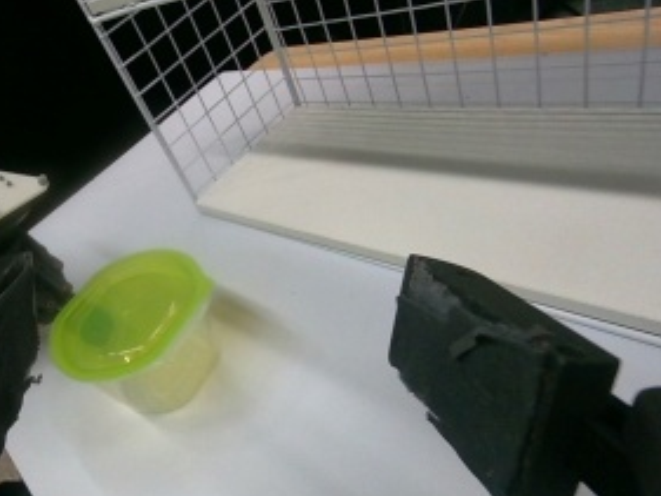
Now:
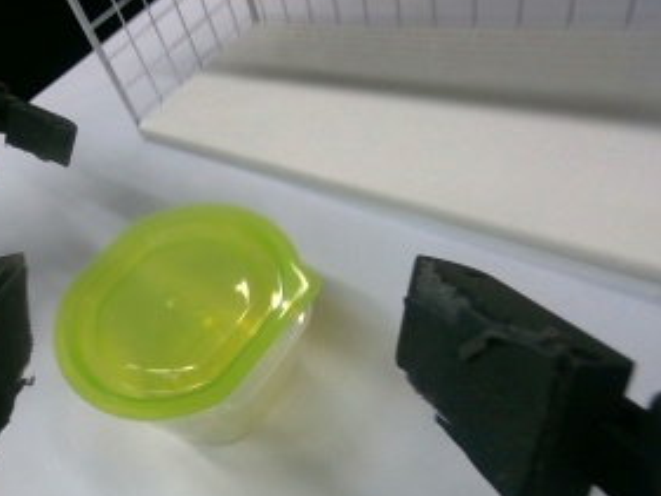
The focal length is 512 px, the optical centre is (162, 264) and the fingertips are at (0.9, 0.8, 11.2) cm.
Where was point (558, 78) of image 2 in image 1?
[577, 153]
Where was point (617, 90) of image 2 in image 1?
[632, 164]
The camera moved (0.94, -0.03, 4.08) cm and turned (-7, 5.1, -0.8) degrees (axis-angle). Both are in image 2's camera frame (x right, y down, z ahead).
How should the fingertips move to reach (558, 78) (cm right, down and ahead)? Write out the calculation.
In image 1: (577, 153)
Lens distortion: small
Without the rotation = (577, 153) rotated by (7, -5.1, 0.8) degrees = (520, 100)
Parallax in x = 520 - 558 = -38 px
Pixels from centre = 520 - 162 = 358 px
Depth = (focal length * move right - pixels from centre * move ahead) / parallax = (512 * 0.94 - 358 * 4.08) / (-38) = (481.28 - 1460.64) / (-38) = -979.36 / (-38) = 25.8 cm
Right of the camera ≈ 20.2 cm
Down from the camera ≈ -9.5 cm
Offset = (right, down, depth) - fingertips = (20.2, -9.5, 25.8) - (0.9, 0.8, 11.2) = (19.3, -10.3, 14.6) cm
Would closing now pinch that exact spot? no
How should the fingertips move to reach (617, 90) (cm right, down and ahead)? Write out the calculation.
In image 1: (632, 164)
Lens distortion: small
Without the rotation = (632, 164) rotated by (7, -5.1, 0.8) degrees = (568, 113)
Parallax in x = 568 - 617 = -49 px
Pixels from centre = 568 - 162 = 406 px
Depth = (focal length * move right - pixels from centre * move ahead) / parallax = (512 * 0.94 - 406 * 4.08) / (-49) = (481.28 - 1656.48) / (-49) = -1175.2 / (-49) = 24.0 cm
Right of the camera ≈ 21.5 cm
Down from the camera ≈ -8.3 cm
Offset = (right, down, depth) - fingertips = (21.5, -8.3, 24.0) - (0.9, 0.8, 11.2) = (20.6, -9.1, 12.8) cm
Would closing now pinch that exact spot? no
